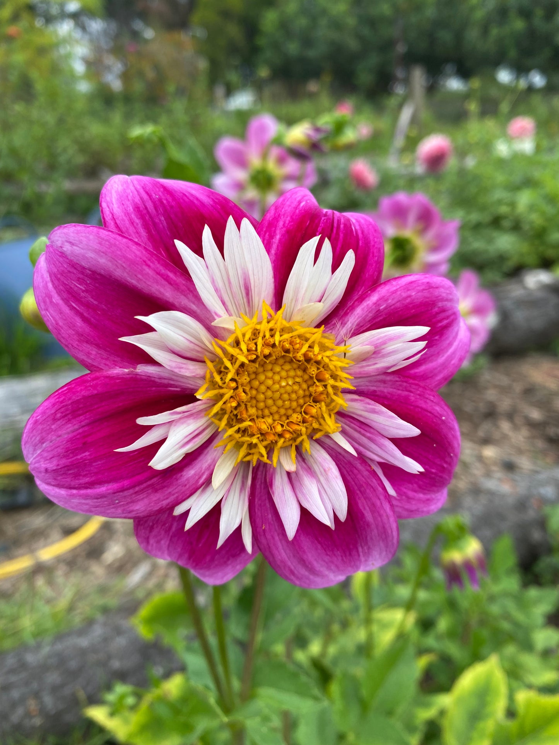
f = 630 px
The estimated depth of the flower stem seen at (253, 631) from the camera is 0.168 m.
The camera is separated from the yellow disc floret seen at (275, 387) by 0.138 m.
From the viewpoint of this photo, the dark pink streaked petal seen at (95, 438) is 0.121 m away.
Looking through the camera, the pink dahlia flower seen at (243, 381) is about 0.134 m away.
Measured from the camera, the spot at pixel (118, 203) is 0.122 m away.
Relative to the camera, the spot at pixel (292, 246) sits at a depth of 0.131 m.
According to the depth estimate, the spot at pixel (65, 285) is 0.119 m from the camera.
